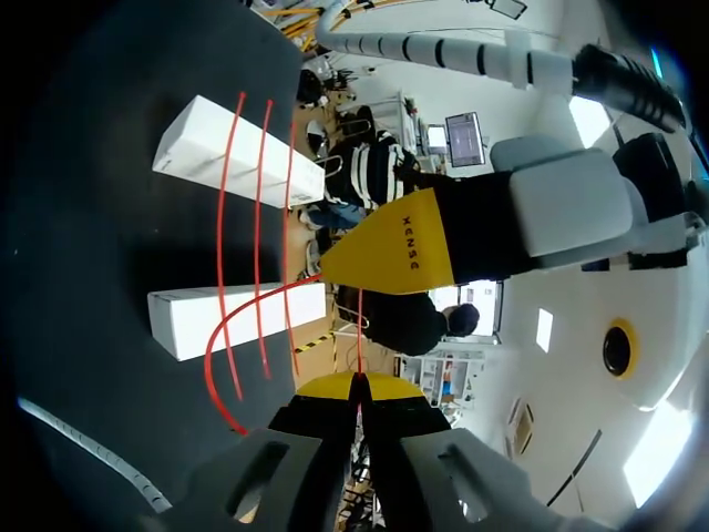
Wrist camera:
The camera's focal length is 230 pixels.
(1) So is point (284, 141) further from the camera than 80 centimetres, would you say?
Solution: Nope.
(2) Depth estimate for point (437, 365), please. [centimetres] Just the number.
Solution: 419.5
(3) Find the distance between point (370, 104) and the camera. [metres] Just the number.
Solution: 1.880
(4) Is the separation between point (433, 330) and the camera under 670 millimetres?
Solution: Nope.
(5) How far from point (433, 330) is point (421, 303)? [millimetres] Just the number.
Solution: 191
